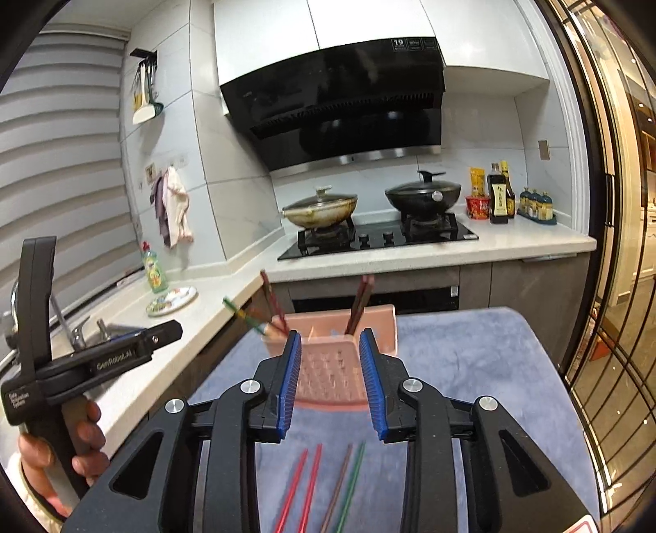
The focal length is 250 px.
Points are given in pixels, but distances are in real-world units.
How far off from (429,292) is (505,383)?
0.501m

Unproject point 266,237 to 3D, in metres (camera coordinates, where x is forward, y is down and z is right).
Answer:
(1.190, -0.182, -0.306)

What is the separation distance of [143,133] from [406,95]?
1.105 meters

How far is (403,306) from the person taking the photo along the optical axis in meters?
0.828

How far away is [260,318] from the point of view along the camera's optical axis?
0.848m

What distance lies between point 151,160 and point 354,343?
1.068 metres

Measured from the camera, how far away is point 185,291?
789 millimetres

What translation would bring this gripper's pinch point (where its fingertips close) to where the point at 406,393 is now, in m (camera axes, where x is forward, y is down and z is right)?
(-0.055, 0.002, 0.024)

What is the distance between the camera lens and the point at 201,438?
2.51 inches

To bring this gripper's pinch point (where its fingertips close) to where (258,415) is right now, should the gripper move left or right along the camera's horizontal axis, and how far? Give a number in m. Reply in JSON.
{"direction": "left", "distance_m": 0.024}

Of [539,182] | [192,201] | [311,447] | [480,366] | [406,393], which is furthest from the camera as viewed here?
[539,182]

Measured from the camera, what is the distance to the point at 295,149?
111.6cm

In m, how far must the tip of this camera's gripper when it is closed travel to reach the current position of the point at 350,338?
0.177

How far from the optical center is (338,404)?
1.164 ft

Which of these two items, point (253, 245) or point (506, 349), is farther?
point (253, 245)

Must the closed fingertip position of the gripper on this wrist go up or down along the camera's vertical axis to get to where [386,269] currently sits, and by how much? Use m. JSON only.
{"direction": "up", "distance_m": 0.053}

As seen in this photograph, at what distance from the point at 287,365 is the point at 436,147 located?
4.123 ft

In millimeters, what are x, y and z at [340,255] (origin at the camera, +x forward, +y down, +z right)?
(877, -68, 37)

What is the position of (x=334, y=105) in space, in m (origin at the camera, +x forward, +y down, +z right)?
(0.854, -0.677, 0.019)

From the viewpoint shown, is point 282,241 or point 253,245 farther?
point 282,241

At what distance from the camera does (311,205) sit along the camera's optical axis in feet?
3.026

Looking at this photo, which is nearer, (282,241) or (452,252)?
(452,252)

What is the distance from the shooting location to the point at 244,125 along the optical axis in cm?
90.8

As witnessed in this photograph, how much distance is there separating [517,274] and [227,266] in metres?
1.034

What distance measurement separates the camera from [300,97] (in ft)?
2.670

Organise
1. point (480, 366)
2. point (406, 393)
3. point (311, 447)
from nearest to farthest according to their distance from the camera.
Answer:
point (406, 393) < point (311, 447) < point (480, 366)

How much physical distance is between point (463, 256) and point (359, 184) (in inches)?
28.23
